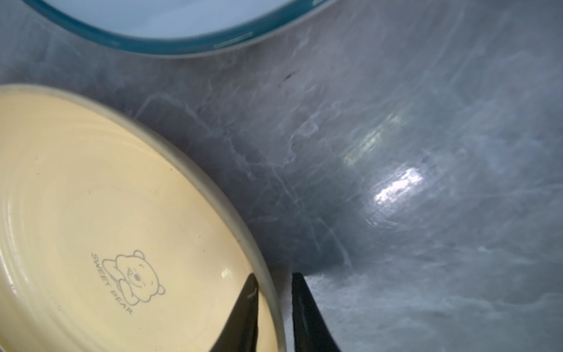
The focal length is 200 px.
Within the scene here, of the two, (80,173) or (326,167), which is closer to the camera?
(326,167)

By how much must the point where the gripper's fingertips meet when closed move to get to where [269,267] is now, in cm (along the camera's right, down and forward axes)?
(-0.2, -0.3, 0.9)

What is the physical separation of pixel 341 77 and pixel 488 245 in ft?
0.280

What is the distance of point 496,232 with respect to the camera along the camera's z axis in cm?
7.7

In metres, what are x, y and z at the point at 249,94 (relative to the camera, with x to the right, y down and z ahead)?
(-0.011, -0.030, 0.083)

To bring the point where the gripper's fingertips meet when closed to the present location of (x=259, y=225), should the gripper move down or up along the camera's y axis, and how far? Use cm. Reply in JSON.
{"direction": "up", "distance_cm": 2.5}

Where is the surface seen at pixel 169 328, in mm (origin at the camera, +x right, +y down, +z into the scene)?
(-66, 93, 124)

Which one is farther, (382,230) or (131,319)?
(131,319)

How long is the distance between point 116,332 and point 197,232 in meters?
0.111

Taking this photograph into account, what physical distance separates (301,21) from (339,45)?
0.016 metres

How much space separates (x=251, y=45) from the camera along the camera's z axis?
3.06 inches

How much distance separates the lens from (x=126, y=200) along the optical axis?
0.105 meters

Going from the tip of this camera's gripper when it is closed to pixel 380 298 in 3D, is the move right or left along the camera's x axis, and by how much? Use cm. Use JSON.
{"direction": "right", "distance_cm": 5.2}

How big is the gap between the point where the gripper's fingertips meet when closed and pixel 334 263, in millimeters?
31

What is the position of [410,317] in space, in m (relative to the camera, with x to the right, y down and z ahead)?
(0.065, 0.065, 0.094)

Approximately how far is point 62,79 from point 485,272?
0.697ft

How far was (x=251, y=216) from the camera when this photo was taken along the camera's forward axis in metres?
0.098

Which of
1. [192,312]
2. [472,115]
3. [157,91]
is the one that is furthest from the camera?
[192,312]

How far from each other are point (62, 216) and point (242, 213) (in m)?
0.114

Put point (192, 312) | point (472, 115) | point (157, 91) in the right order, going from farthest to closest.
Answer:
1. point (192, 312)
2. point (157, 91)
3. point (472, 115)

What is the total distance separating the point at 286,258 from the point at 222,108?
2.94 inches

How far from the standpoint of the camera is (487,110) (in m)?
0.068

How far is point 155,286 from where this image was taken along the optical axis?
118 millimetres

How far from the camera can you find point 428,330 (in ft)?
0.308

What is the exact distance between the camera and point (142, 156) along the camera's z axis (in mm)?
94

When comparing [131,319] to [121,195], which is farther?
[131,319]

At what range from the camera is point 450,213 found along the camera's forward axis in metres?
0.079
